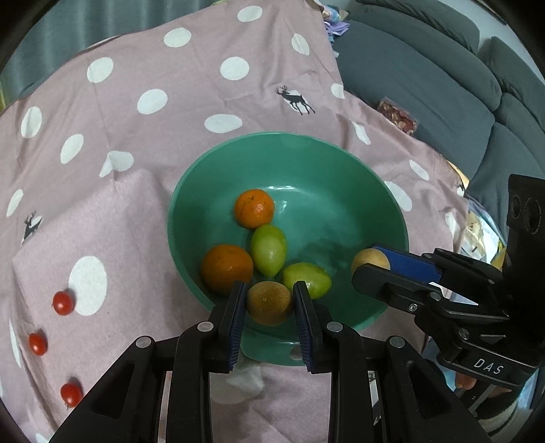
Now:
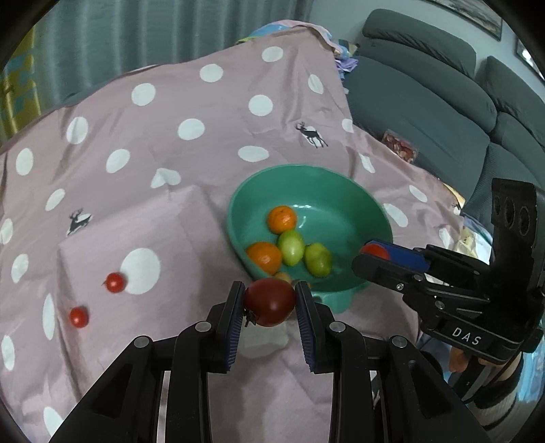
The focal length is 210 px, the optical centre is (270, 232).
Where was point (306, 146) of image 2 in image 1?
[288, 113]
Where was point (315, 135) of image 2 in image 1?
[300, 100]
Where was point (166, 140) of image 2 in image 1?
[124, 117]
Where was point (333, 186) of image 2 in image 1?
[324, 162]
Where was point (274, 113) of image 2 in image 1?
[251, 77]
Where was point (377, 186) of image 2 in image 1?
[375, 161]
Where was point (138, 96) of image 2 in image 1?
[94, 73]
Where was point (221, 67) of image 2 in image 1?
[189, 30]
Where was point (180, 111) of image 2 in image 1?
[140, 83]
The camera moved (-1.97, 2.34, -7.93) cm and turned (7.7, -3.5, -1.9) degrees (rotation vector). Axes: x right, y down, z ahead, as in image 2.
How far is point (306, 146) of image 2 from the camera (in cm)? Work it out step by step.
In image 1: (288, 113)
Lens distortion: too large to triangulate
Estimated depth ~ 49.6 cm
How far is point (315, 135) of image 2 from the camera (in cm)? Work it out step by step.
In image 1: (300, 100)
Lens distortion: too large to triangulate
Estimated depth ~ 52.3 cm
